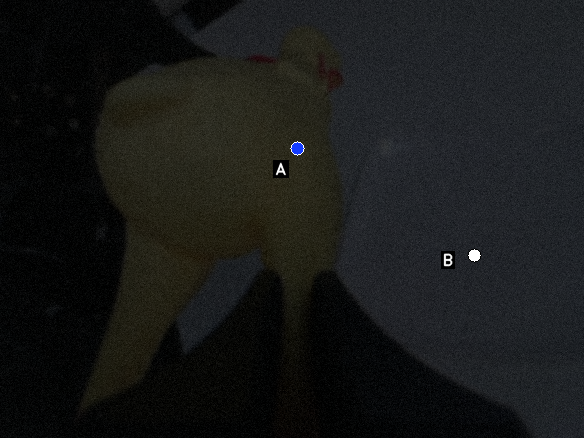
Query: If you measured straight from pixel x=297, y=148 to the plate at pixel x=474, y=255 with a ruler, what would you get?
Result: It's about 33.7 cm.
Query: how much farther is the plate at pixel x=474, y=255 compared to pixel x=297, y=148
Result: by 28.3 cm
